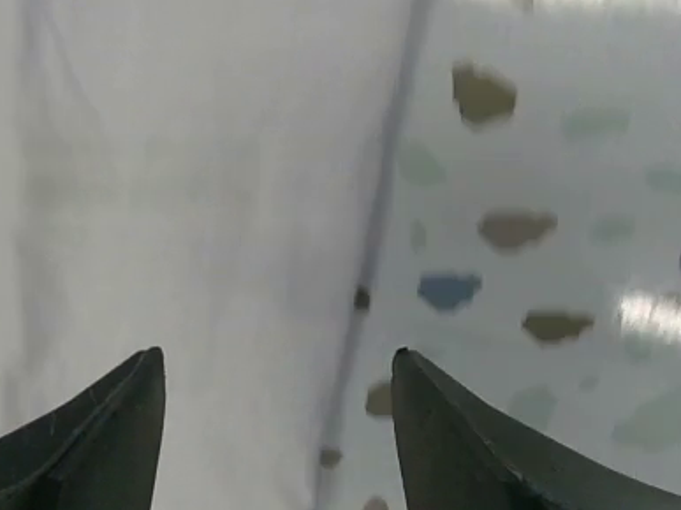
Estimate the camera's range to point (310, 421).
Approx. 24.5 cm
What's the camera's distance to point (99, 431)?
Approx. 9.4 cm
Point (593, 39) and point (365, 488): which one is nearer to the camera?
Point (593, 39)
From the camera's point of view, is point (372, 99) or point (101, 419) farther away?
Point (372, 99)
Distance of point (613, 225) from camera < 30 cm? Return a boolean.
True
